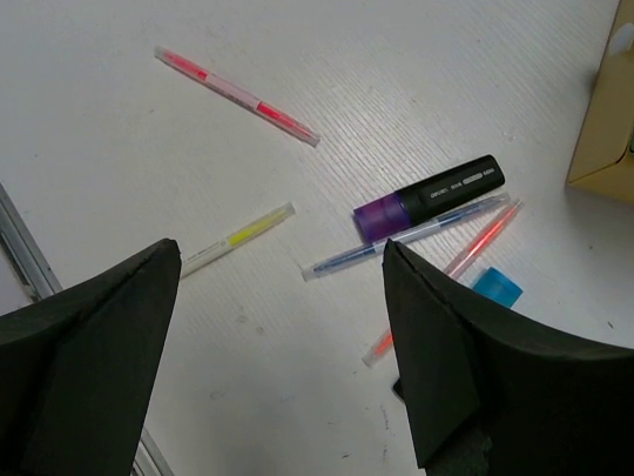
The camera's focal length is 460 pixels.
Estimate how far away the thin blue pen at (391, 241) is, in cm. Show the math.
Physical size ≈ 15.3 cm
Opposite edges: (303, 276), (508, 196)
Apparent size = √((508 − 303)² + (276 − 196)²) = 220 px
Depth = focal length × physical size / apparent size = 460 × 15.3 / 220 = 32.0 cm
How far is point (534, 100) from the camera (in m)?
0.334
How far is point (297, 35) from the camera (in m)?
0.364
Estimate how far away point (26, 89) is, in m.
0.384
